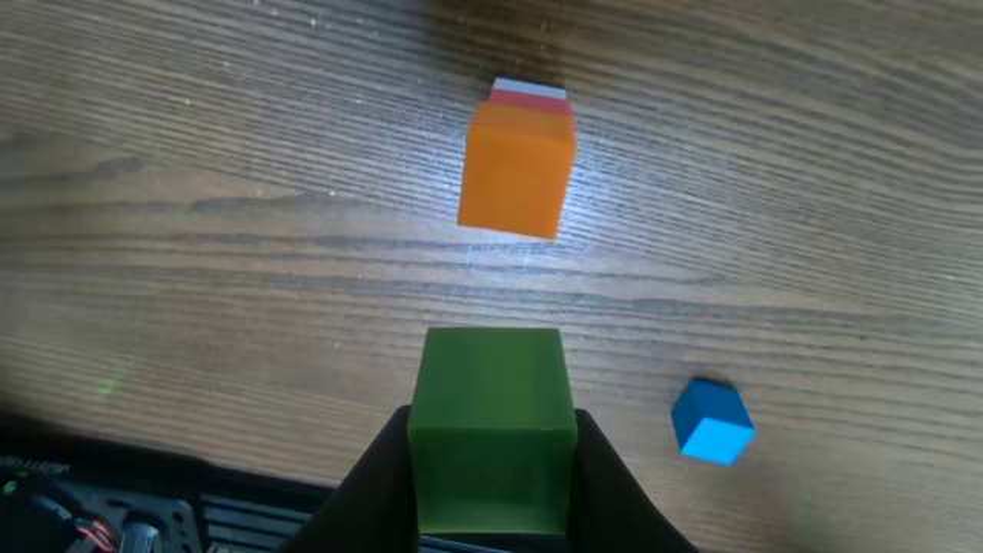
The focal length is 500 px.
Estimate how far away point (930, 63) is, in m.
0.170
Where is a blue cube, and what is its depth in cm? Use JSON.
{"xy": [711, 421], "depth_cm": 22.7}
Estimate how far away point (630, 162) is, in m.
0.195
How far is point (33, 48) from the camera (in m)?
0.191
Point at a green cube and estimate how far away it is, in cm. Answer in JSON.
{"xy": [493, 423], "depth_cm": 7.6}
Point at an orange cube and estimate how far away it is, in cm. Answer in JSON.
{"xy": [519, 154], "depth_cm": 12.0}
